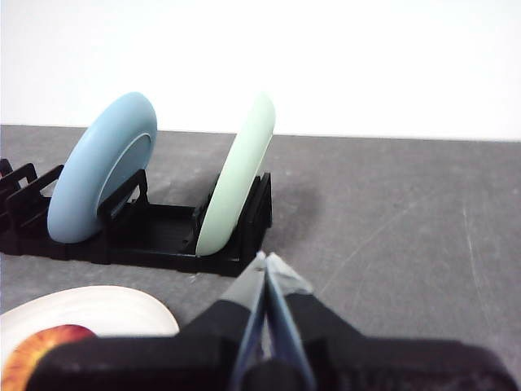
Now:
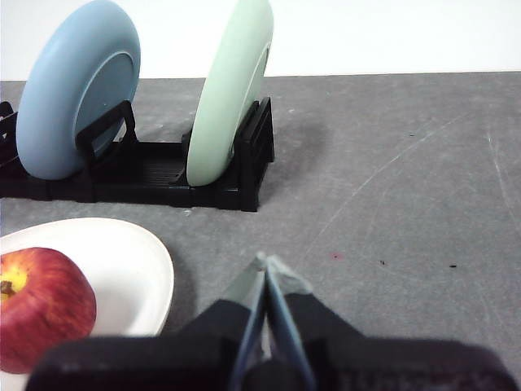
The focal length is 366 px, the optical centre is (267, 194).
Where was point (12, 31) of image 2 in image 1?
[29, 80]
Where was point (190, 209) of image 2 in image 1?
[195, 275]
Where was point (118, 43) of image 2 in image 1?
[141, 128]
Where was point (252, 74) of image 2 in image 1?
[257, 169]
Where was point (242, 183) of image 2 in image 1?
[244, 254]
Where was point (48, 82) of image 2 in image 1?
[81, 170]
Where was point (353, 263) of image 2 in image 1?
hidden
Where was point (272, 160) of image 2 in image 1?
[269, 225]
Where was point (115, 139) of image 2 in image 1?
[128, 200]
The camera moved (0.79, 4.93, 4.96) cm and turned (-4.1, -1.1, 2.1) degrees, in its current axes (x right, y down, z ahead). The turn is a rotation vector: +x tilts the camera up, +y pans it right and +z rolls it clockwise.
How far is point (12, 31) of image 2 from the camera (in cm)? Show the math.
In image 1: (29, 80)
Lens distortion: small
With the camera's turn undone = (29, 80) rotated by (4.1, 1.1, -2.1) degrees = (29, 61)
Parallax in y = 61 − 31 = 30 px
Pixels from centre = 61 − 194 = -133 px
Depth = (focal length × move down − pixels from centre × move ahead) ÷ parallax = (366 × 4.93 − (-133) × 4.96) ÷ 30 = (1804.38 − (-659.68)) ÷ 30 = 2464.06 ÷ 30 = 82.1 cm
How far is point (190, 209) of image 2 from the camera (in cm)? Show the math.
In image 1: (195, 275)
Lens distortion: small
With the camera's turn undone = (195, 275) rotated by (4.1, 1.1, -2.1) degrees = (206, 250)
Parallax in y = 250 − 209 = 41 px
Pixels from centre = 250 − 194 = 56 px
Depth = (focal length × move down − pixels from centre × move ahead) ÷ parallax = (366 × 4.93 − 56 × 4.96) ÷ 41 = (1804.38 − 277.76) ÷ 41 = 1526.62 ÷ 41 = 37.2 cm
